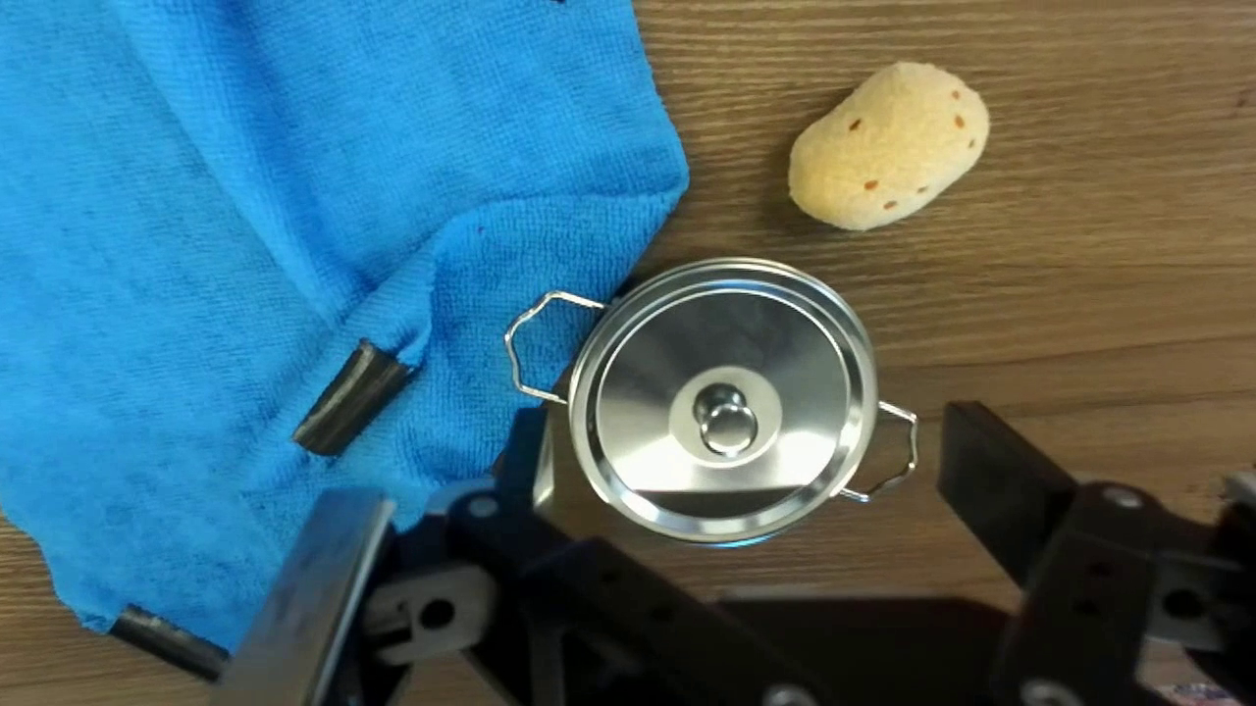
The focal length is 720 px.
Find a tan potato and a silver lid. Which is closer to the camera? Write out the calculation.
Tan potato: pixel (888, 147), depth ≈ 20.2 cm
Silver lid: pixel (726, 324), depth ≈ 22.6 cm
Compare the depths: 20.2 < 22.6
Answer: tan potato
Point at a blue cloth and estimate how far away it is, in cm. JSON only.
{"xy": [373, 216], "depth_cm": 23.3}
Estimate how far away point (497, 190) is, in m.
0.23
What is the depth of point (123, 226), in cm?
22.9
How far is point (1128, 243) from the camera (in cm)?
25.1
